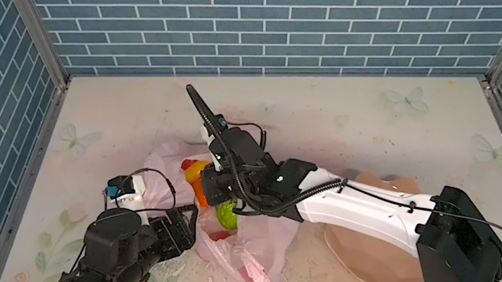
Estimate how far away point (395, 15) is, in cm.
112.1
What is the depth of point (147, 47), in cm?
119.5
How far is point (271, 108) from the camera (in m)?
1.17
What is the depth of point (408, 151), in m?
1.09
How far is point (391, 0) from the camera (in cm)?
108.8
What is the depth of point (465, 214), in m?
0.51
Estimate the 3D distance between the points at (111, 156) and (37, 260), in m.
0.27
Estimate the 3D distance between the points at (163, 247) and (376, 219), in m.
0.33
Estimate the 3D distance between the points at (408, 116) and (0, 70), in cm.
96.7
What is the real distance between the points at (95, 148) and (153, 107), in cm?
18.0
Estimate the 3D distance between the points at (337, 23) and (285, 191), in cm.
62.8
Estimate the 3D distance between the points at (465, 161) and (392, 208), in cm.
61.6
